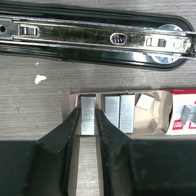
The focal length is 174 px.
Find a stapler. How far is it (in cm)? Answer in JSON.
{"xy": [84, 33], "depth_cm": 10.6}
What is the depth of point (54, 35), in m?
0.106
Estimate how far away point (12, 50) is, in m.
0.126
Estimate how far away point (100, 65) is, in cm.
14.1
